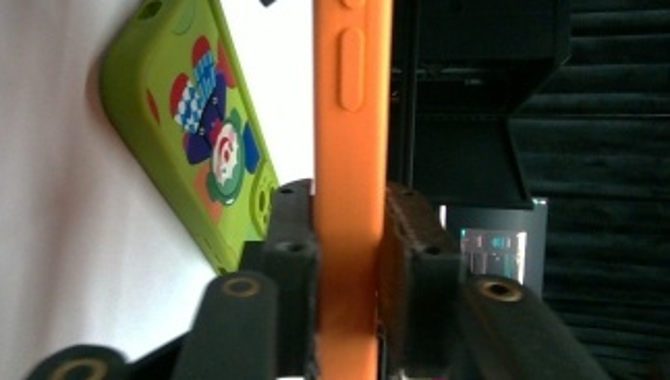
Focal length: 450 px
Q1. What's the distance to the spot at pixel <573, 144> from the camera position? Report lengths in m. Roughly is fine.
A1. 1.9 m

Q2. Quick one: depth of the spot at pixel <637, 187>? Report lengths in m. Roughly is fine.
A2. 1.9 m

Q3. The spot at pixel <478, 231> — depth? Report lengths in m. Roughly is fine.
A3. 1.7 m

Q4. Tell me whether the spot at pixel <635, 79> is closer to the camera than the spot at pixel <339, 248>.
A4. no

Q5. Hey, which is nearer the camera, the spot at pixel <366, 297> or the spot at pixel <598, 148>?
A5. the spot at pixel <366, 297>

Q6. The spot at pixel <637, 187> to the spot at pixel <478, 231>, how far? Report lengths in m. Roughly is fine.
A6. 0.7 m

